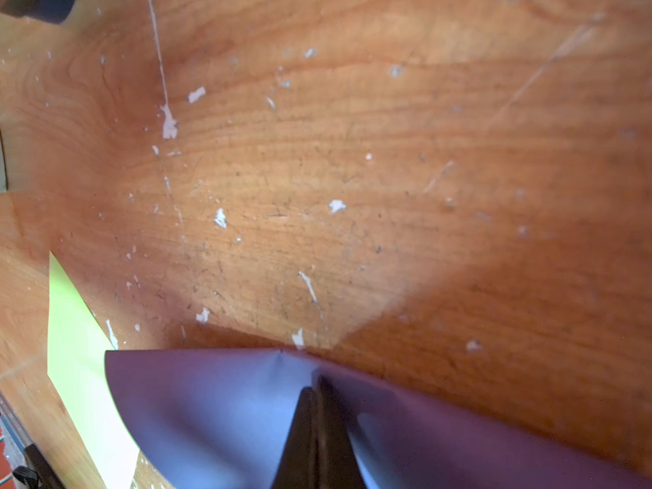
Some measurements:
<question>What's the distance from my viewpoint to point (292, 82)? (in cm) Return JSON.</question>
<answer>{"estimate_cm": 8.3}</answer>
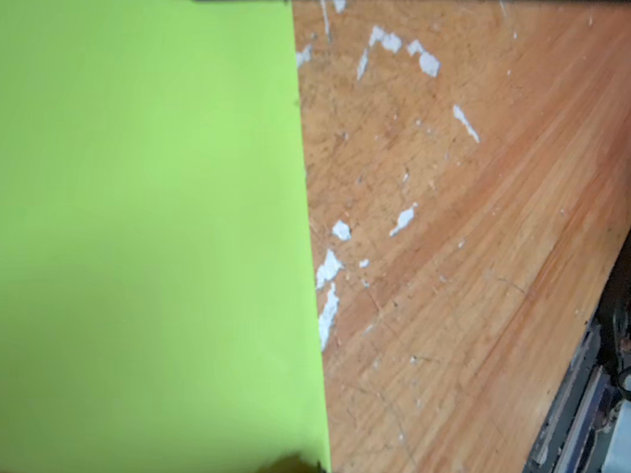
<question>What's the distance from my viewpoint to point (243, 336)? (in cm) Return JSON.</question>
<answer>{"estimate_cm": 7.9}</answer>
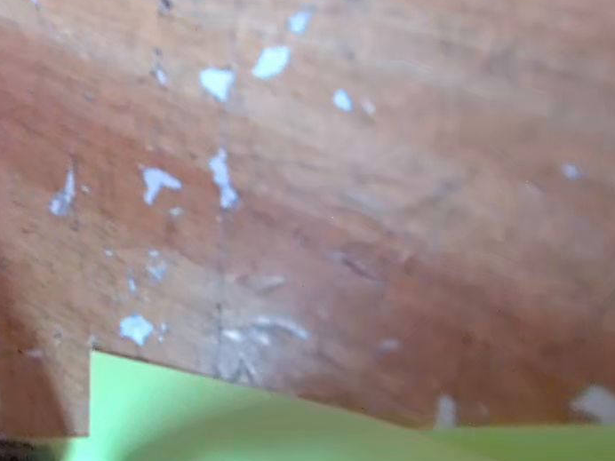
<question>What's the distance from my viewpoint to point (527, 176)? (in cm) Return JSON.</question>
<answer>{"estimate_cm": 8.1}</answer>
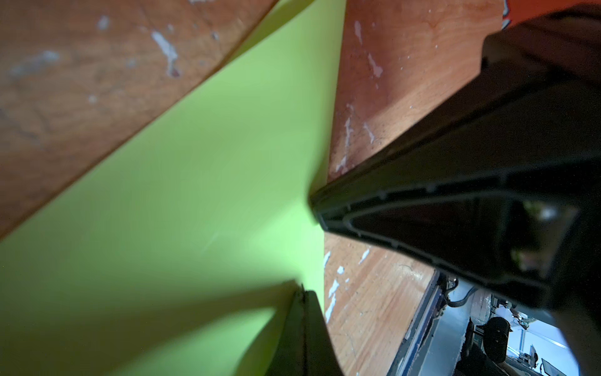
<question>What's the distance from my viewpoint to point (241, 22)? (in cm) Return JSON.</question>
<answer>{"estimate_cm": 6.3}</answer>
